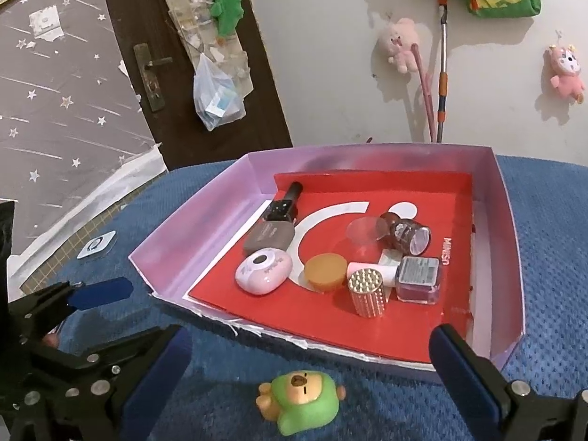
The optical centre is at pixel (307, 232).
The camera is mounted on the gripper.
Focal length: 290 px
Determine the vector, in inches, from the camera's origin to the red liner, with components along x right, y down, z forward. (5.9, -2.1, 11.7)
